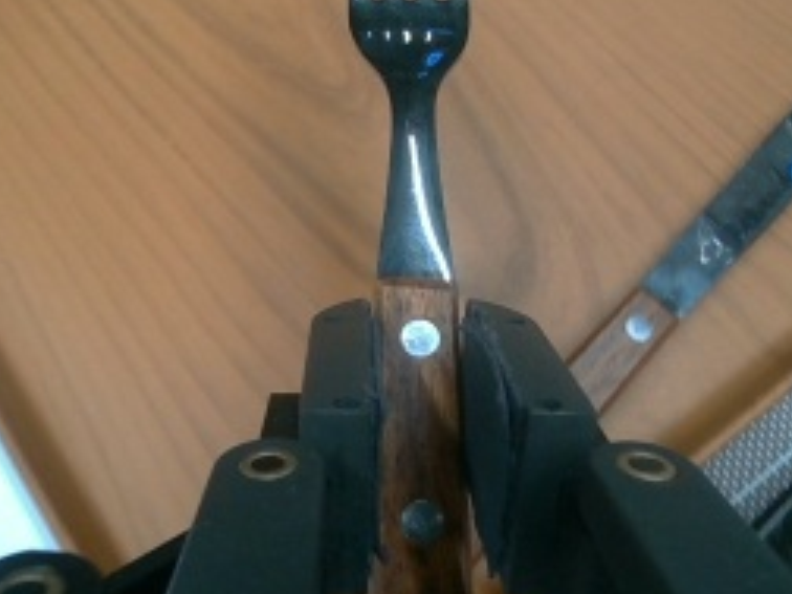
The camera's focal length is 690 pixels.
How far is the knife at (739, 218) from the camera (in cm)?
16.6
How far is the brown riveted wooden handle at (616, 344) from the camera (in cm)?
15.3
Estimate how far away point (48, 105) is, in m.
0.186
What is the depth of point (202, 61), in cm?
19.1
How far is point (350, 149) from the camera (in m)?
0.181
